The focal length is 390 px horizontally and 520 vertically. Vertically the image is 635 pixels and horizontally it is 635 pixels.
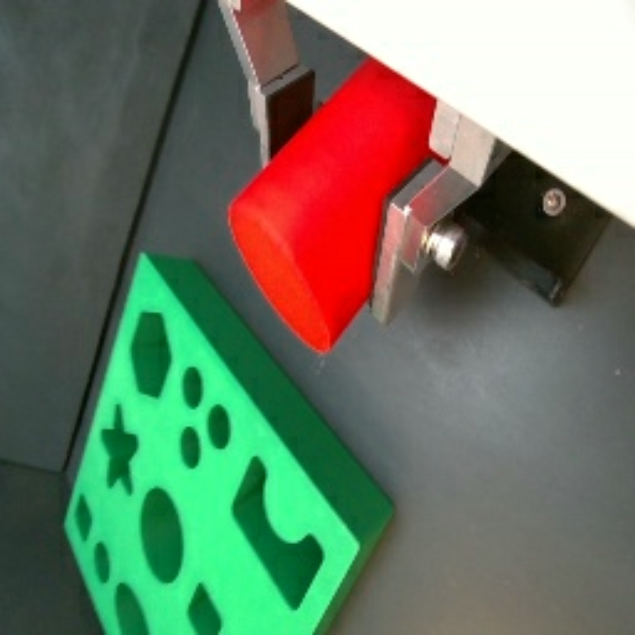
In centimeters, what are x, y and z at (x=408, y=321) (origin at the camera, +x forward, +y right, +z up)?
(23.7, 6.0, 0.0)

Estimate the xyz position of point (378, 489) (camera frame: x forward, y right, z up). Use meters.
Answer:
(0.242, 0.043, -0.079)

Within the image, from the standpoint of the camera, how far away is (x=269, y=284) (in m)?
0.133

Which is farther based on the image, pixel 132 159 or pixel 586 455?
pixel 132 159

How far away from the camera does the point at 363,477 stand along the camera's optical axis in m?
0.243

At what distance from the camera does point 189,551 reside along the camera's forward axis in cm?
27.1

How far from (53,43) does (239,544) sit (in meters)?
0.341

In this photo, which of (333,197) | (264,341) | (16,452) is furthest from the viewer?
(16,452)

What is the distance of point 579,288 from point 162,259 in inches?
11.10

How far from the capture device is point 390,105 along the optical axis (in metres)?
0.136

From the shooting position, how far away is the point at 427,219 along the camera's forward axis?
10.7cm

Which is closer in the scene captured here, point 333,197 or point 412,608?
point 333,197

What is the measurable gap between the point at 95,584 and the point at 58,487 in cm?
16.4

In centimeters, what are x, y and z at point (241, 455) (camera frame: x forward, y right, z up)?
(24.4, -4.3, -6.4)

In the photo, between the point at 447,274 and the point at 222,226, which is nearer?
the point at 447,274

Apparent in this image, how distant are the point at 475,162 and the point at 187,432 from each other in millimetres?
242

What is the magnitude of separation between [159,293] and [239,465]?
0.117 meters

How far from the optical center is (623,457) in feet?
0.587

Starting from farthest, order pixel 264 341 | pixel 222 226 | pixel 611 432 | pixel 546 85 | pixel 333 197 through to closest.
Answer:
pixel 222 226
pixel 264 341
pixel 611 432
pixel 333 197
pixel 546 85

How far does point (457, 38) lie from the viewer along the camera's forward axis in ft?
0.225

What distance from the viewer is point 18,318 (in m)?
0.400

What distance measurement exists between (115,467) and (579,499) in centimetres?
33.7

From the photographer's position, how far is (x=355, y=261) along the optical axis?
12.5cm
